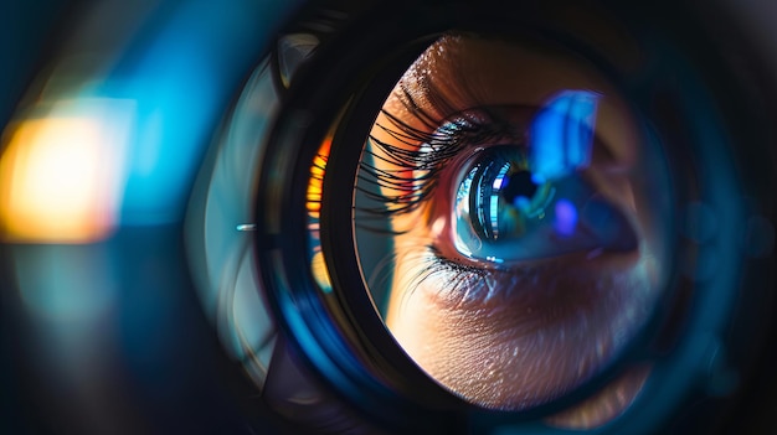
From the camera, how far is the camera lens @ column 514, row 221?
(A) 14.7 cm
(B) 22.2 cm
A
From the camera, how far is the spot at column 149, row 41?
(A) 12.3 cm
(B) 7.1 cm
A
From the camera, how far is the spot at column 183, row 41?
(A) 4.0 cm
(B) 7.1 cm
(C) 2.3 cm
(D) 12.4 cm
D
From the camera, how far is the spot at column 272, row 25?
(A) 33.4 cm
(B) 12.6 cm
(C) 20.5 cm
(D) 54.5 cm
B
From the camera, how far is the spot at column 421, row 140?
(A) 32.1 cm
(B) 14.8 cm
B
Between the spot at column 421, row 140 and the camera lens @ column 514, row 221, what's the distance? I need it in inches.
0.7 in.
